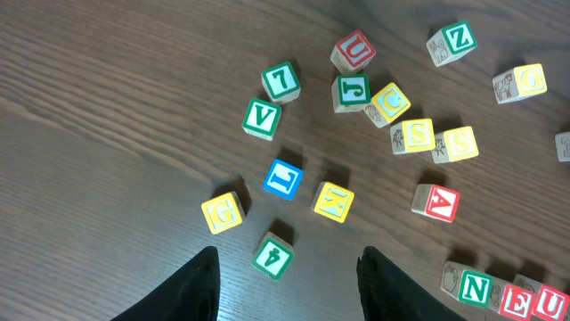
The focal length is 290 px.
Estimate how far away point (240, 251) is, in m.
0.292
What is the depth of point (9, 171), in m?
0.288
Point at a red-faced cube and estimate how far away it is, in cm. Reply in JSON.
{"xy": [436, 199], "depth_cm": 27.3}
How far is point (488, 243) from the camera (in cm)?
30.3
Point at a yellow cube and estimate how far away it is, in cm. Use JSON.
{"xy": [223, 209], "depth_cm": 26.4}
